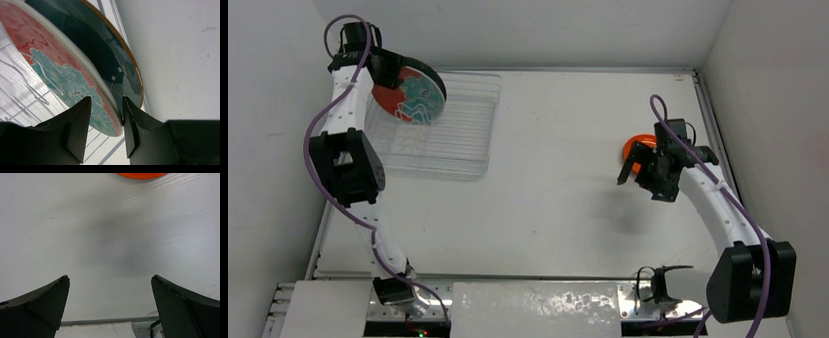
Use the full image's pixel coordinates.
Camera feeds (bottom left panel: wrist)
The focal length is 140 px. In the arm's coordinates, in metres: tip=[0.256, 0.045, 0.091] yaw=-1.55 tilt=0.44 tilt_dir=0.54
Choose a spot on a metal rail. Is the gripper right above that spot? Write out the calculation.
Metal rail: at (103, 322)
Spot straight below the gripper: (123, 244)
Offset right in the image ≈ -0.049 m
Offset up in the image ≈ -0.225 m
Image right, in the arm's axes = (cos(yaw), sin(yaw)) = (cos(-1.55), sin(-1.55)) = (0.021, -1.000)
Image up, in the arm's axes = (-sin(yaw), cos(yaw)) = (1.000, 0.021)
Move = offset right × image right + offset up × image up = -0.049 × (0.021, -1.000) + (-0.225) × (1.000, 0.021) = (-0.226, 0.044) m
Goal = tip + move = (0.256, 0.045) + (-0.226, 0.044) = (0.030, 0.089) m
Length of the move = √((-0.226)² + 0.044²) = 0.230 m
Lined up (within 0.02 m)? 0.230 ≥ 0.02, so no
